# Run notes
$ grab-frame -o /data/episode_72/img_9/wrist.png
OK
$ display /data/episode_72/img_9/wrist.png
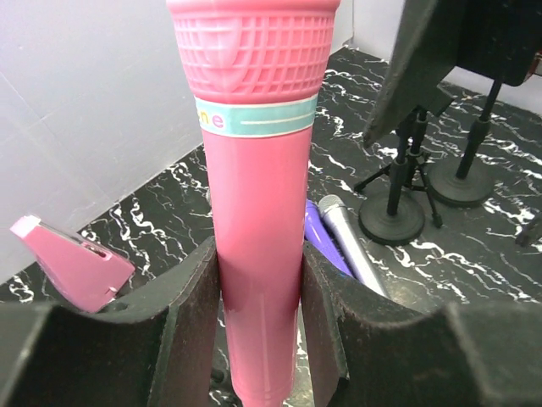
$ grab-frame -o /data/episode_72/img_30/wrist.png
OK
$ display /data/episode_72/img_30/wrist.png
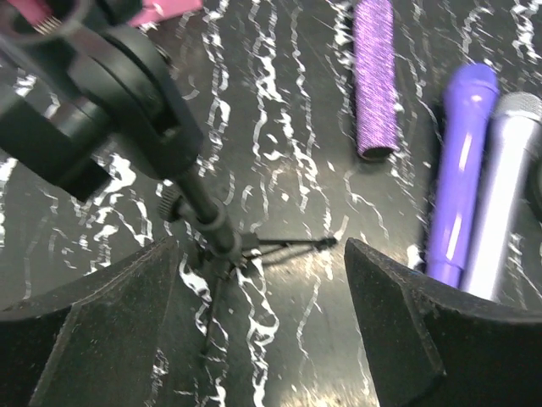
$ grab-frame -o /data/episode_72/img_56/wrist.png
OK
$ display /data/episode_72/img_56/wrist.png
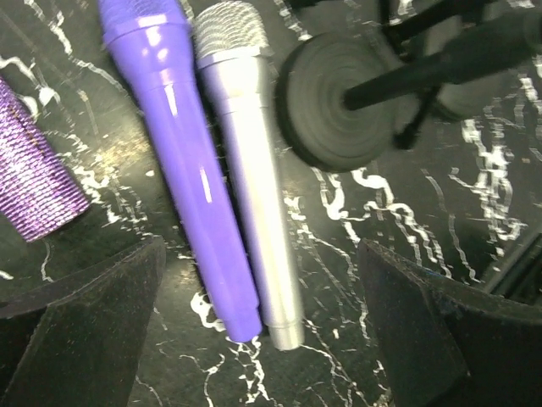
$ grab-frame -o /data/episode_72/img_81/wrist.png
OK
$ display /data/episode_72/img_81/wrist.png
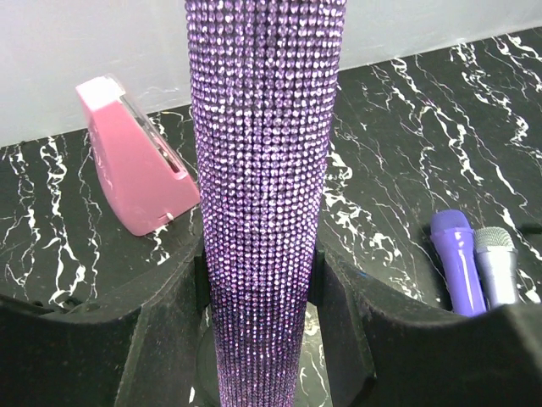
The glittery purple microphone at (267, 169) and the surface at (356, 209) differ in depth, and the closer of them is the glittery purple microphone at (267, 169).
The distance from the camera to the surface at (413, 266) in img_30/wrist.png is 31.8 cm.
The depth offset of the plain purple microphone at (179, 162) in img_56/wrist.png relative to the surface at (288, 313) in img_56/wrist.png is -4.0 cm.
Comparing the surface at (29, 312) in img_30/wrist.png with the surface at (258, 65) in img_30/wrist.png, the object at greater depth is the surface at (258, 65) in img_30/wrist.png.
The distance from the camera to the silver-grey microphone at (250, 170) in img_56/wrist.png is 21.4 cm.
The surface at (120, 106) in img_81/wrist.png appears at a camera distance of 30.4 cm.
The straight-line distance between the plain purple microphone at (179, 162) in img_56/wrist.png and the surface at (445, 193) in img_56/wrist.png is 26.6 cm.
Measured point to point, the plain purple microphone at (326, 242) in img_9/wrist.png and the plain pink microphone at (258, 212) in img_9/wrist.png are 45.8 cm apart.
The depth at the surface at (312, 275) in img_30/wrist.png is 31.6 cm.
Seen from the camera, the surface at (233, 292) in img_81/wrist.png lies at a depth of 8.6 cm.
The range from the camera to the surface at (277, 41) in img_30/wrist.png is 40.2 cm.
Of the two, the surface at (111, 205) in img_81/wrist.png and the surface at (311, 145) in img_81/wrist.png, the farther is the surface at (111, 205) in img_81/wrist.png.
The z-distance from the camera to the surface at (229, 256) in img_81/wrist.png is 10.7 cm.
